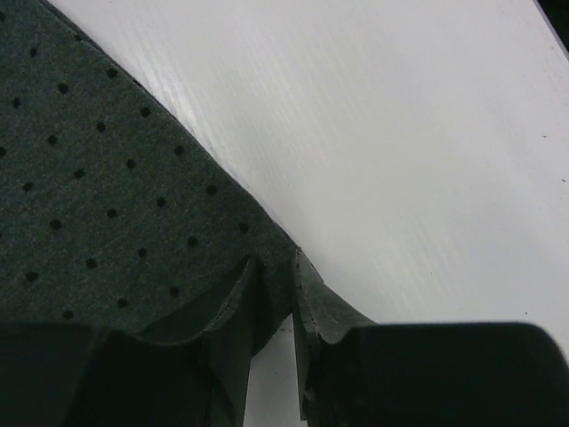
Prompt: what is distance of point <65, 149> to the camera
Response: Depth: 0.143 m.

Prompt: Say the depth of point <253, 286>.
Response: That's 0.132 m.

Prompt: Say the depth of point <76, 223>.
Response: I'd say 0.141 m.

Prompt: Which is the far one, point <244, 404> or point <554, 260>?
Response: Point <554, 260> lies farther out.

Prompt: camera to point <279, 58> distance pls
Response: It's roughly 0.163 m from the lens.

Prompt: What distance is there between point <554, 260> and point <244, 404>?
Response: Best guess: 0.153 m.

Prompt: What's the range from the camera to point <344, 106>?
Response: Somewhere near 0.163 m.

Prompt: Point <76, 223> to point <279, 58>, how far?
Response: Around 0.114 m.

